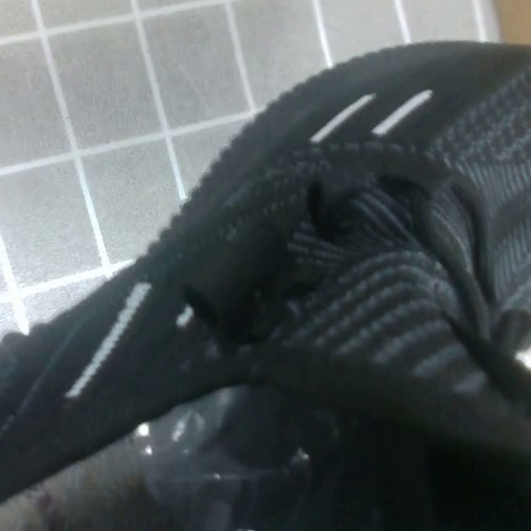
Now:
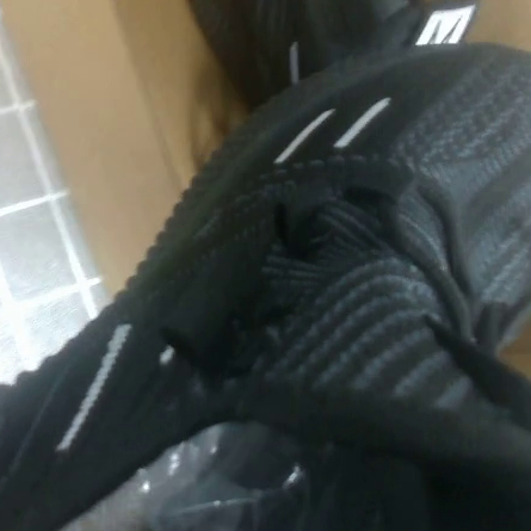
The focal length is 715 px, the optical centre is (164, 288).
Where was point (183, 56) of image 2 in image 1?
out of view
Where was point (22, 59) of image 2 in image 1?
out of view
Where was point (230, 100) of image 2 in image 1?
out of view
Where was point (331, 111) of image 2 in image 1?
moved
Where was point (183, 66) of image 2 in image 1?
out of view
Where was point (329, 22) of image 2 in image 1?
out of view
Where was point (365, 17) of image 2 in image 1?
out of view
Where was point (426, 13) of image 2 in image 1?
out of view
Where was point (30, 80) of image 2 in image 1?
out of view
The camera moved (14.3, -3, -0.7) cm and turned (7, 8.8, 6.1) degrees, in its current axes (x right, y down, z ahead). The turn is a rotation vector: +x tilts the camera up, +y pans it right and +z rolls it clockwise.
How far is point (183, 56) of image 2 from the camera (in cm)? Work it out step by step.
Same point in image 1: out of view, so can't triangulate
Depth by eye ~ 40.3 cm
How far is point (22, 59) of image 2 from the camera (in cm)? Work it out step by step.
Same point in image 1: out of view, so can't triangulate
Depth by eye ~ 36.6 cm
